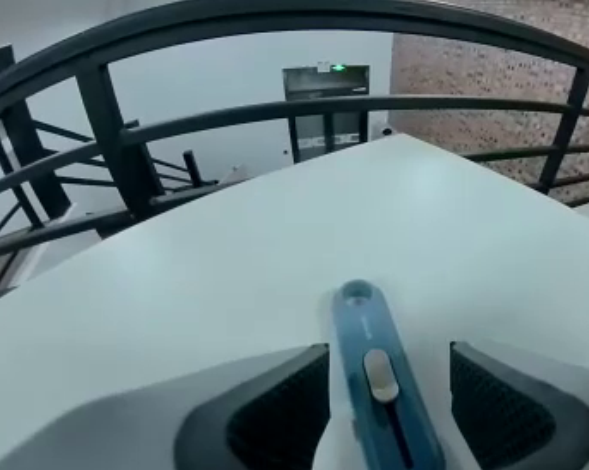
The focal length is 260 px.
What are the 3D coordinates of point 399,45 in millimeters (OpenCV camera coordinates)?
(2047, -4347, 4719)

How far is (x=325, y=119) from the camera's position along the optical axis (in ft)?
20.974

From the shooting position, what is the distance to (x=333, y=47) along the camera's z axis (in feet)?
16.396

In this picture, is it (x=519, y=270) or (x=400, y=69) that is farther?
(x=400, y=69)

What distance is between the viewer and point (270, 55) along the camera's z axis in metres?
4.994

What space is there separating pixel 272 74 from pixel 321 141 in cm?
226.2

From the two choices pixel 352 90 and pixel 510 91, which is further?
pixel 352 90

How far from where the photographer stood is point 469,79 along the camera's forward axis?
9.534 feet

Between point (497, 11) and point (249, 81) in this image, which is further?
point (249, 81)

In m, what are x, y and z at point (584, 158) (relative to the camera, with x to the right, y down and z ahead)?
(2.782, -0.782, 1.441)

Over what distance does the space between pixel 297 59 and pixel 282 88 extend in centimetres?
72.1

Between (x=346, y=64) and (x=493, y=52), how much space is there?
11.967 ft

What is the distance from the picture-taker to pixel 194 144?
5675 mm

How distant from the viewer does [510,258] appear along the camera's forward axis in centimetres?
14.9

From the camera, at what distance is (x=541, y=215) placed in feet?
0.565

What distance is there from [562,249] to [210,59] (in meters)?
6.217

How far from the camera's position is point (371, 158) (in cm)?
30.4

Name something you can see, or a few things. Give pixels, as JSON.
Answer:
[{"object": "knife", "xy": [382, 393]}]
